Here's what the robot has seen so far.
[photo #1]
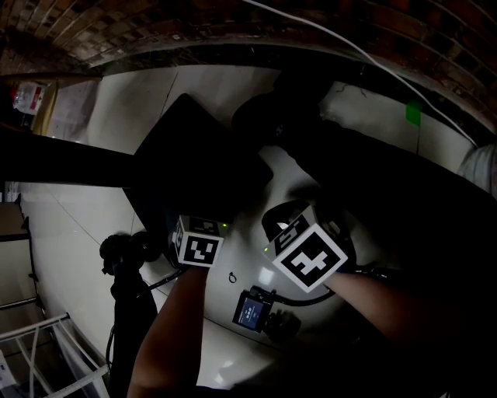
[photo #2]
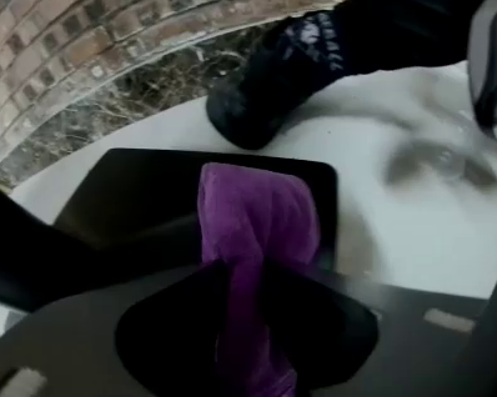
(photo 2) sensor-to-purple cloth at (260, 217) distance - 11.5 cm
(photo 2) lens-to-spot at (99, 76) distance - 30.0 cm
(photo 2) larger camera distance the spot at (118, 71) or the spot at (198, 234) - the spot at (118, 71)
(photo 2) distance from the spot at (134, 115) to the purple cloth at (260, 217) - 44.7 cm
